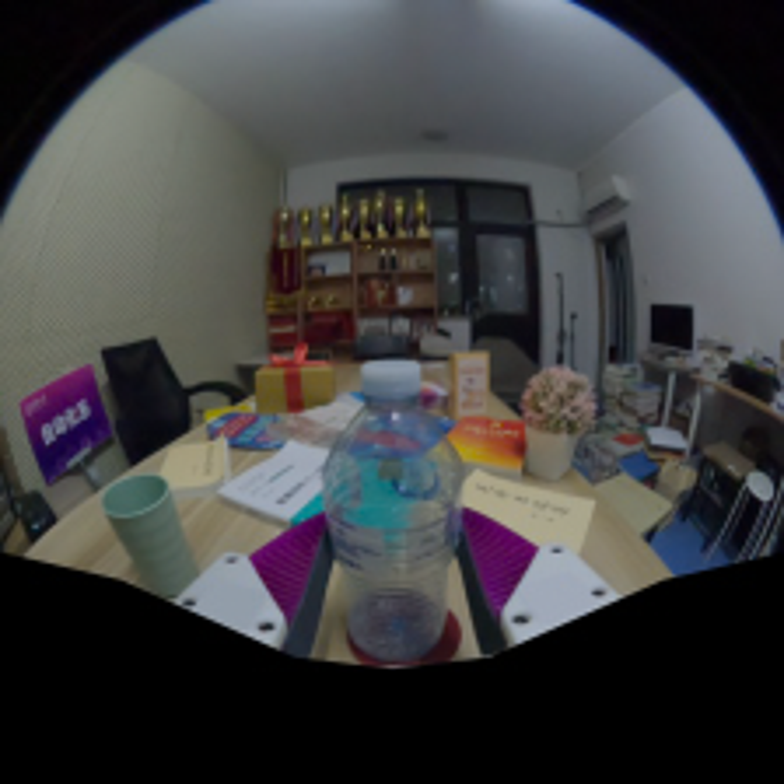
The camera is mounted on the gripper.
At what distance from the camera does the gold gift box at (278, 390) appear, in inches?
28.8
